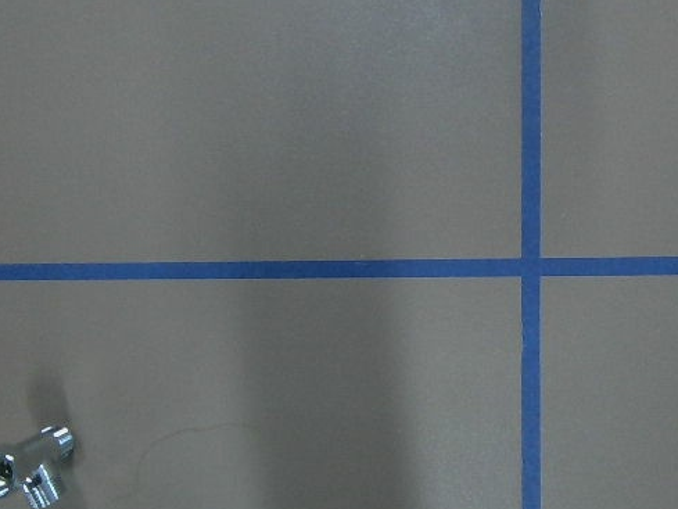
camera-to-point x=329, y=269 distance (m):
0.364
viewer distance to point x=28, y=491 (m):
0.356
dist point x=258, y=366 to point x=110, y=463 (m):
0.109
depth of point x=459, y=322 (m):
0.353
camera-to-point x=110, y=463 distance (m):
0.387
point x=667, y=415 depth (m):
0.337
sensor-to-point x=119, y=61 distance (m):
0.381
